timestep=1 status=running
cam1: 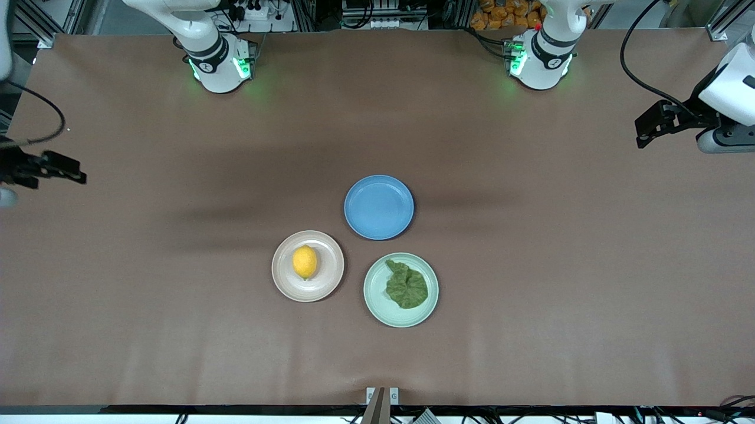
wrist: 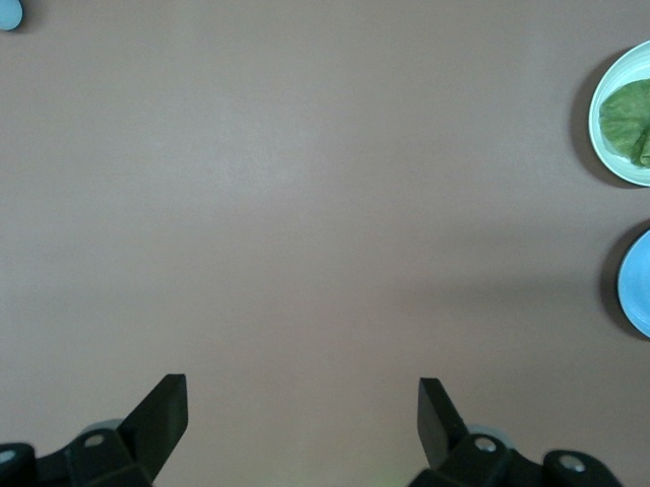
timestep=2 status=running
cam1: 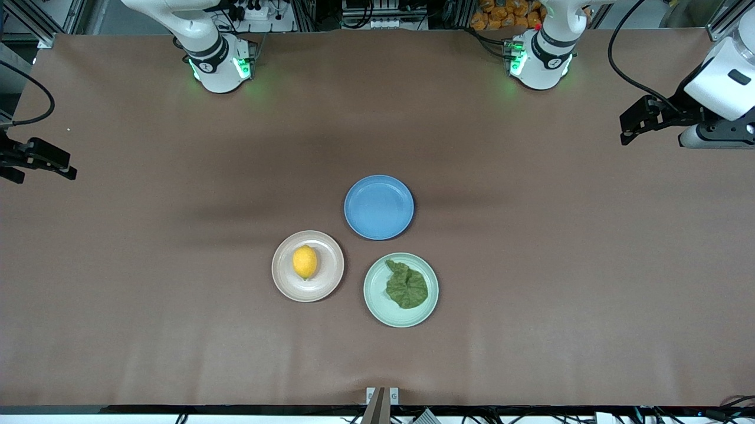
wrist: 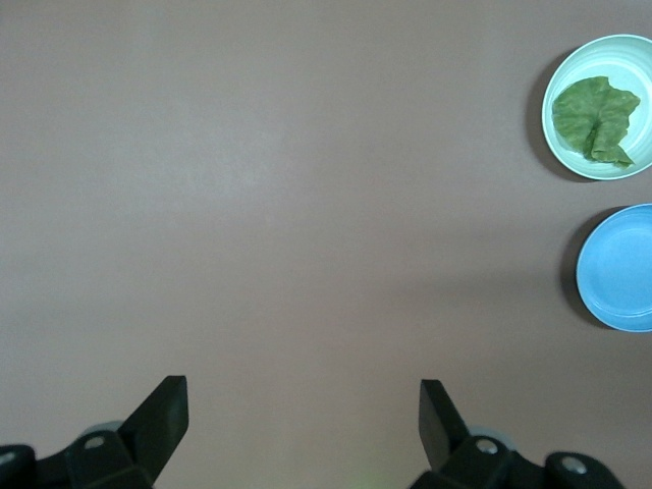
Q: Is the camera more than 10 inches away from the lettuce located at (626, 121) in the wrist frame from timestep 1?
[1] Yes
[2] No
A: 1
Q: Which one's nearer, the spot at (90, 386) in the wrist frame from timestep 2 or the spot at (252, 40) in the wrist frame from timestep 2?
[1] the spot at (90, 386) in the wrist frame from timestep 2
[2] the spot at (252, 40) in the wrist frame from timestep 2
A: 2
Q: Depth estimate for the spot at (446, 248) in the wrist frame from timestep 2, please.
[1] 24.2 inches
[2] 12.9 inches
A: 1
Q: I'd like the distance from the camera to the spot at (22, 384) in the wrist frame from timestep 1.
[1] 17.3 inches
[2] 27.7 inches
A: 2
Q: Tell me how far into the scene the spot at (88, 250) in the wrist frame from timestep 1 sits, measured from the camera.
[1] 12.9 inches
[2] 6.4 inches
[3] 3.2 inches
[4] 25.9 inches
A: 4
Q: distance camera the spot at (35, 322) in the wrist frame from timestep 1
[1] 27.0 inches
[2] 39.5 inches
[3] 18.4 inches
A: 1
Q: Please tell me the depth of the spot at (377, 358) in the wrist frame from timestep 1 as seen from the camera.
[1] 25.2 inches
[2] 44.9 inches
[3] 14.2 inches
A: 1
